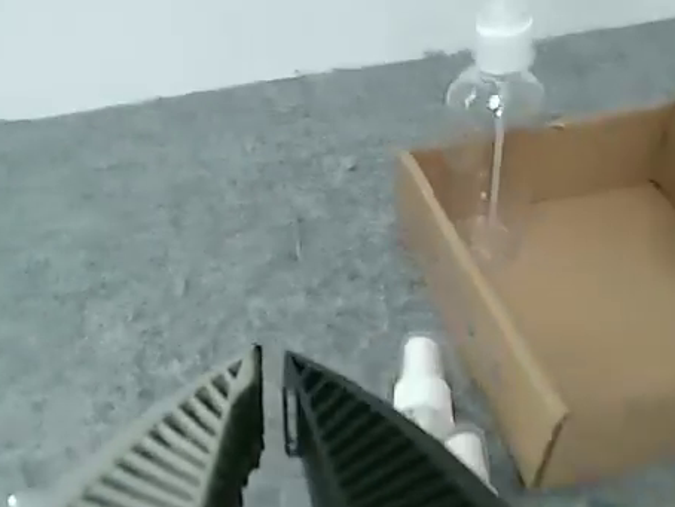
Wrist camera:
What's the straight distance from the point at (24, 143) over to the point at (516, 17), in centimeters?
Roughly 38.2 centimeters
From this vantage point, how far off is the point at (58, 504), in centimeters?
Roughly 8.7 centimeters
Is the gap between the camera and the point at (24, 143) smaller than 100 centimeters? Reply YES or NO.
YES
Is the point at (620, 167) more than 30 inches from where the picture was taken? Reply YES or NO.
NO
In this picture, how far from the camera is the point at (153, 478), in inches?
Roughly 3.6 inches
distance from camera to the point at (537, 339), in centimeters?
Roughly 34.9 centimeters
